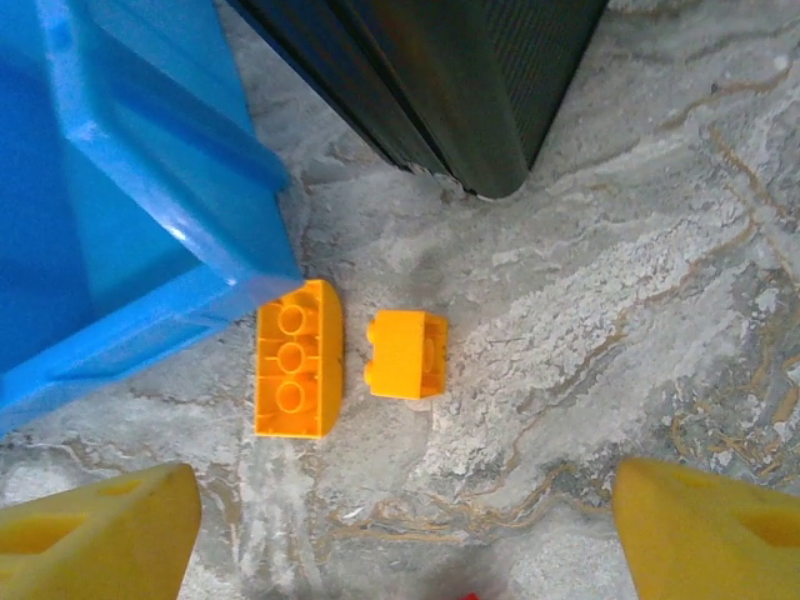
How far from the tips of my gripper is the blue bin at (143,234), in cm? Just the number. 23.3
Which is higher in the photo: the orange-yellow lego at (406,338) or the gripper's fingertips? the orange-yellow lego at (406,338)
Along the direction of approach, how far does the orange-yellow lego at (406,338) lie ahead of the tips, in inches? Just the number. 3.4
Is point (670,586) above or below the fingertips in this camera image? below
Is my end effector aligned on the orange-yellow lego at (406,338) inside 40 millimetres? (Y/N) Y
